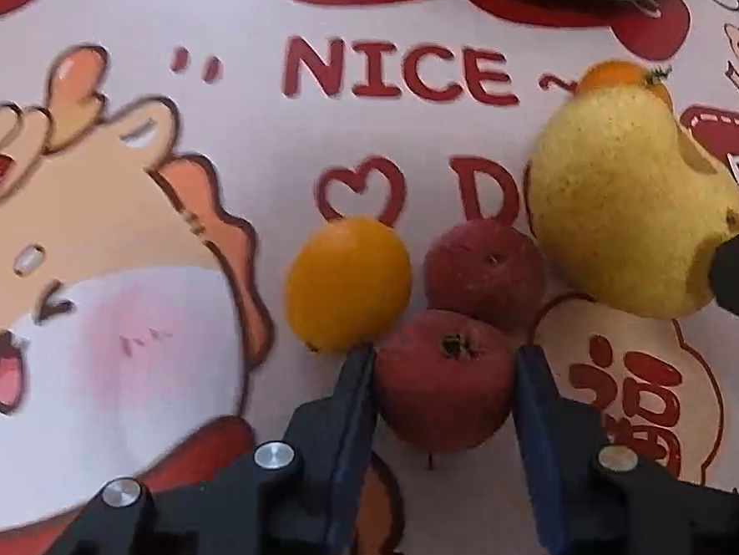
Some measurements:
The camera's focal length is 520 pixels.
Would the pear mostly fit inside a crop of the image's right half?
Yes

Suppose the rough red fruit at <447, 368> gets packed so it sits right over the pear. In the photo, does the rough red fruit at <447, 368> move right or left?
Right

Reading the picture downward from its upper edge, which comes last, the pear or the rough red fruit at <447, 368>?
The rough red fruit

